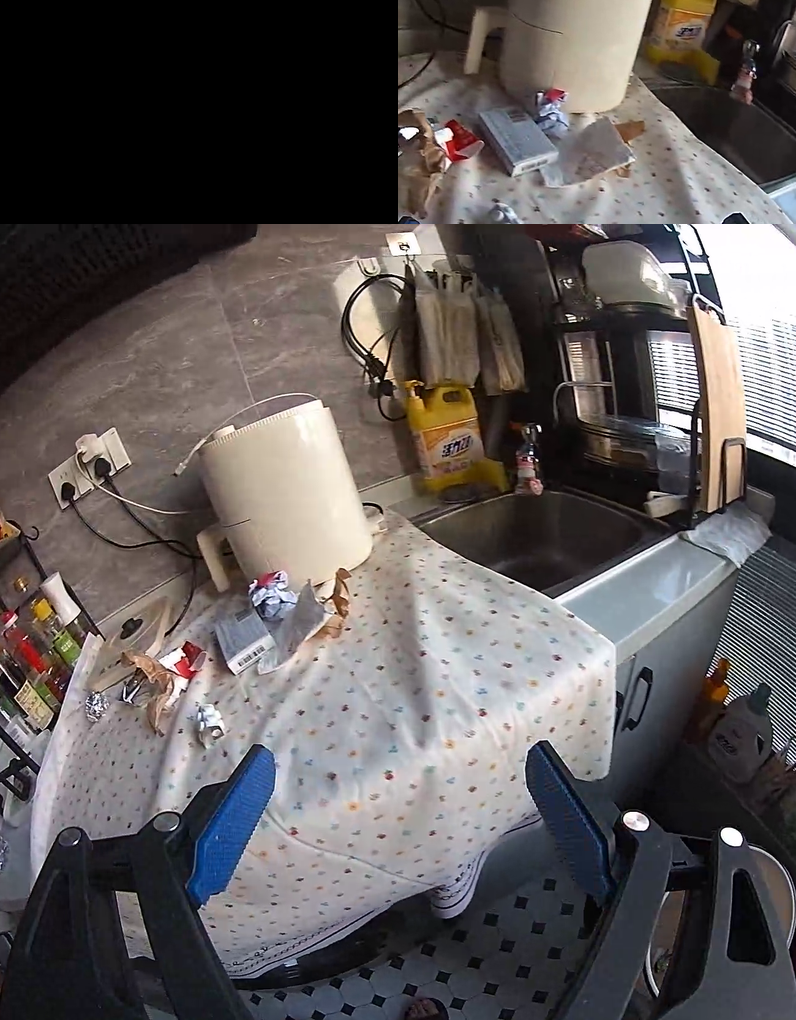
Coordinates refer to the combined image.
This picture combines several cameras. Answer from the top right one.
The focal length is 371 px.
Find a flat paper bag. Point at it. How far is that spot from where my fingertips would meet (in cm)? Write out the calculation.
Where the fingertips would meet: pixel (569, 211), depth ≈ 13.1 cm
Flat paper bag: pixel (595, 152), depth ≈ 46.3 cm
Ahead = object depth − fingertip depth = 46.3 − 13.1 = 33.2 cm
Right of the fingertips ≈ 3.2 cm
Down from the fingertips ≈ 1.1 cm
Straight-line distance = √(ahead² + right² + down²) = √(33.2² + 3.2² + 1.1²) = 33.4 cm
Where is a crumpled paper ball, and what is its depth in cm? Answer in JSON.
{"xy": [551, 109], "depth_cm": 49.4}
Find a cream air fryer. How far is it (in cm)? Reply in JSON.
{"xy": [580, 25], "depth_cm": 49.5}
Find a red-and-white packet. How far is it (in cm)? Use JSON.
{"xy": [460, 139], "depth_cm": 43.4}
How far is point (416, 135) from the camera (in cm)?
38.2
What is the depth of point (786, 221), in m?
0.447
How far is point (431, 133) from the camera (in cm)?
35.9
